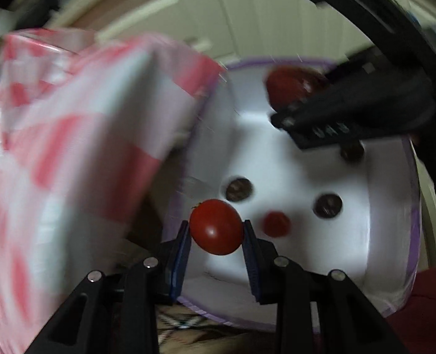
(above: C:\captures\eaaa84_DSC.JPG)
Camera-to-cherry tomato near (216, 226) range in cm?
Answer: 10.4
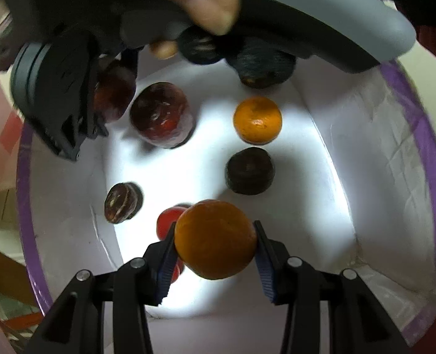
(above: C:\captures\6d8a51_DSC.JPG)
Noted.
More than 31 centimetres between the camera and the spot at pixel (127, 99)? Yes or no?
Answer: No.
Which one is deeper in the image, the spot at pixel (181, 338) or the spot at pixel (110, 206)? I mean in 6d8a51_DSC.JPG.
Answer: spot at pixel (110, 206)
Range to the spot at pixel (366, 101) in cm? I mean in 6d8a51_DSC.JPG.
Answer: 8.3
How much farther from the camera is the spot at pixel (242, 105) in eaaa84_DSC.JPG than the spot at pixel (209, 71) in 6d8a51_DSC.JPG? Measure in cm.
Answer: 12.5
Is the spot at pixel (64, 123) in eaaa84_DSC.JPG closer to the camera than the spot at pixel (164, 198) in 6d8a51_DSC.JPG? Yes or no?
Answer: Yes.
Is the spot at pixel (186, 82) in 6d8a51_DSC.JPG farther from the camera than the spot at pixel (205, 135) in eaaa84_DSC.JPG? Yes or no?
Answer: No.
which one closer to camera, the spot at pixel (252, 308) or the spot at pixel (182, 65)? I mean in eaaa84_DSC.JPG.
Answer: spot at pixel (182, 65)
